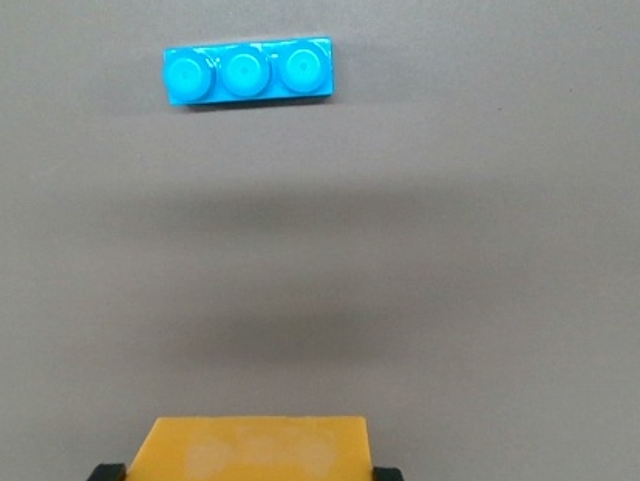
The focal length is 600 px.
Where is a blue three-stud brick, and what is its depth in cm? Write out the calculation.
Position in the image: (269, 70)
Opposite edges: (164, 77), (330, 66)
Size in pixels = √((330 − 164)² + (77 − 66)²) = 166 px
Physical size ≈ 9.1 cm
Distance = focal length × physical size / size in pixels = 600 × 9.1 / 166 = 32.9 cm
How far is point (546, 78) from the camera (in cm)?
36.5
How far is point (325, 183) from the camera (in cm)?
38.9
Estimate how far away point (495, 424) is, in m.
0.438
